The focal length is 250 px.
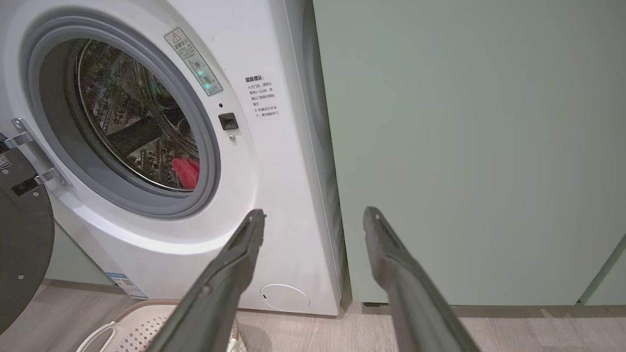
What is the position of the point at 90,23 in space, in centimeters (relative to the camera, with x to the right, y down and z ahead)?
(-27.5, -18.9, 28.4)

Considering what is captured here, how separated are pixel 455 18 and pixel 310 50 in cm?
14.4

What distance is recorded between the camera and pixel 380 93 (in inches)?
10.75

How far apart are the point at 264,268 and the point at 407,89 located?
40.0 centimetres

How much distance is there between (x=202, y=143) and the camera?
0.355 meters

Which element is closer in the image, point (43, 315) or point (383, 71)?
point (383, 71)

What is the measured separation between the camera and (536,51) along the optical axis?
23.1 centimetres

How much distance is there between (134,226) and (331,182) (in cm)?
43.0

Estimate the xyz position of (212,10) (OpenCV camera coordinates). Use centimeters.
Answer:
(-10.2, -17.0, 24.4)

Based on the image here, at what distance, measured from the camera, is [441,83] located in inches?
10.19

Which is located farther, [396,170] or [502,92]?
[396,170]

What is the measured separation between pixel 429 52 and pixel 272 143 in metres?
0.203

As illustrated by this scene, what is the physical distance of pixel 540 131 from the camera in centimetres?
27.1

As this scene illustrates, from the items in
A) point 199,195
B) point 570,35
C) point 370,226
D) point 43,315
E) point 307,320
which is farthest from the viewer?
point 43,315

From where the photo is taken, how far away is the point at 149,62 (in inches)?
11.71

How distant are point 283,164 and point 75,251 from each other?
25.39 inches

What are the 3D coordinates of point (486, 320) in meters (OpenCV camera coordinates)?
(0.370, 0.308, 0.508)

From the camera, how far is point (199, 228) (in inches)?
18.59

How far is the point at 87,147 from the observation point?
1.481ft

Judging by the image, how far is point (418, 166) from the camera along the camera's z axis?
0.315m

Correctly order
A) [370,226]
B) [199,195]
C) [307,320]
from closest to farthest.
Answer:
1. [370,226]
2. [199,195]
3. [307,320]

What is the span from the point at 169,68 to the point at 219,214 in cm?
25.0
